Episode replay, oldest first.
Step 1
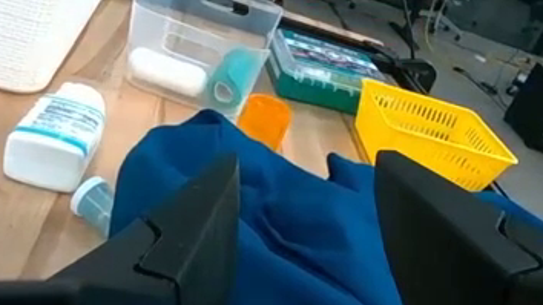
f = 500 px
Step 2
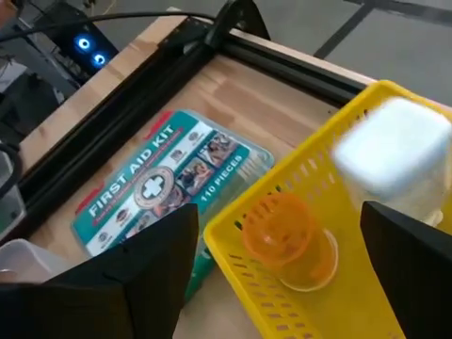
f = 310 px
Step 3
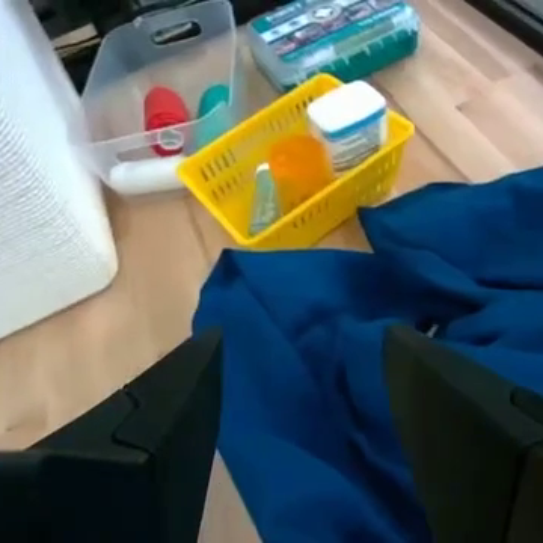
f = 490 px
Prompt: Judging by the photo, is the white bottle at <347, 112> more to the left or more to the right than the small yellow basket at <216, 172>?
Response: right

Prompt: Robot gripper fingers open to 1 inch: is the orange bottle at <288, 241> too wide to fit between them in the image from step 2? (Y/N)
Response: Y

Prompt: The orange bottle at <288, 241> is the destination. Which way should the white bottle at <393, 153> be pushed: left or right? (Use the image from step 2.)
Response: left

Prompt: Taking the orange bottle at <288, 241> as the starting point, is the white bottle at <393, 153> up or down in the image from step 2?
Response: up

